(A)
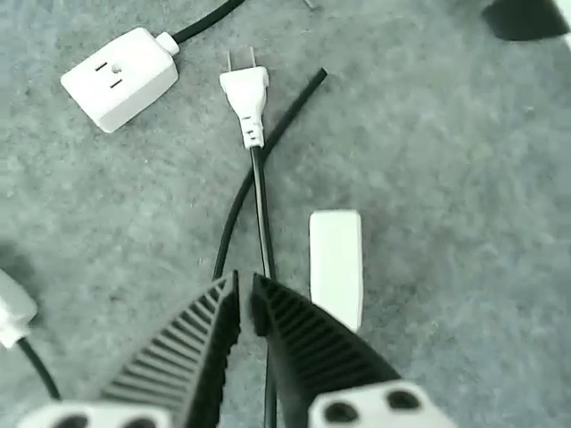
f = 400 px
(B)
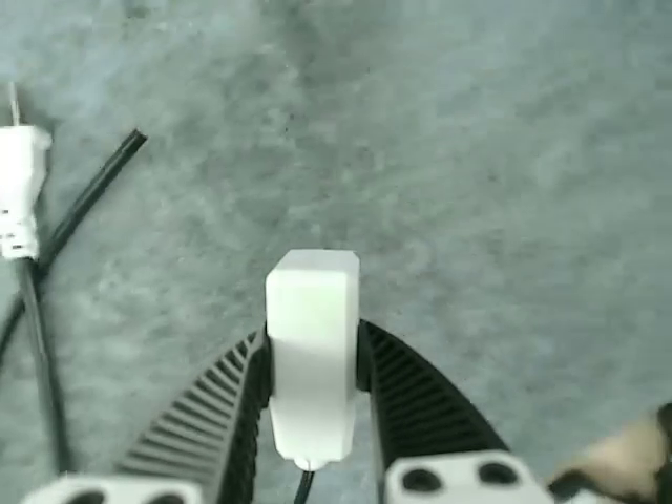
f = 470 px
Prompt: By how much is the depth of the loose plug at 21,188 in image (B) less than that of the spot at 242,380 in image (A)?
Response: 0.040 metres

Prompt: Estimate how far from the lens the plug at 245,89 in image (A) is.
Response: ~0.202 metres

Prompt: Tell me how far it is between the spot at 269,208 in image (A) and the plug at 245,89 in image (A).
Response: ~0.060 metres

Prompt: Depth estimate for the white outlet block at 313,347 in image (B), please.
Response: ~0.116 metres

